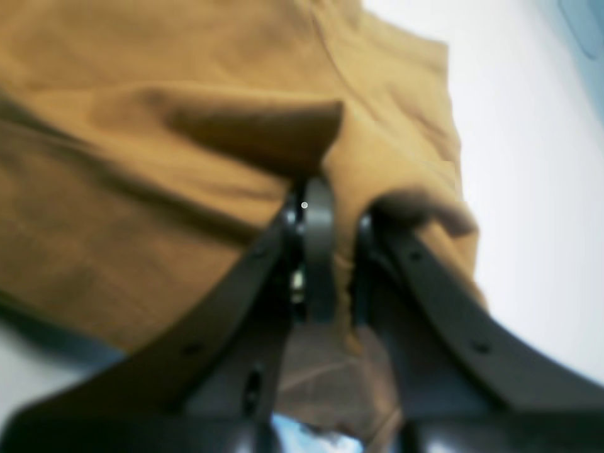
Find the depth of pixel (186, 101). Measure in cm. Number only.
13.0

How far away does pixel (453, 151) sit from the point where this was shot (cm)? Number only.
22.1

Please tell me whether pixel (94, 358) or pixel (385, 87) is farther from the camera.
pixel (385, 87)

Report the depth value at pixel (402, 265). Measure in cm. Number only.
7.6

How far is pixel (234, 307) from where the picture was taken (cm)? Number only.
6.8

